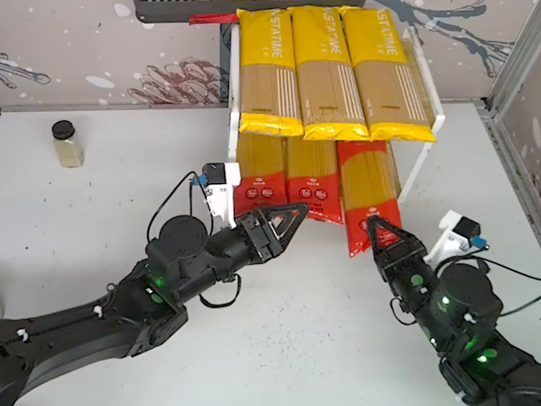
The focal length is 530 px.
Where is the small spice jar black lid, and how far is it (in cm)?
(70, 151), 108.9 cm
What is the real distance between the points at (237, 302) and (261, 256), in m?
0.082
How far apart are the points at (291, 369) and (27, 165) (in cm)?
67.5
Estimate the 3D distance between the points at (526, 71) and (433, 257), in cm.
50.3
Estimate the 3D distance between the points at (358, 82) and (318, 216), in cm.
21.5
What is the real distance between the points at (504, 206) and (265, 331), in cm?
55.7
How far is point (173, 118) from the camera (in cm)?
125.9
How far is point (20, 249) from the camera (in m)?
0.998
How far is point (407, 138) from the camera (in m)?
0.711
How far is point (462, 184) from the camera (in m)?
1.096
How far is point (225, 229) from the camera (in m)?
0.705
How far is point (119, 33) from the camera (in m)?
1.125
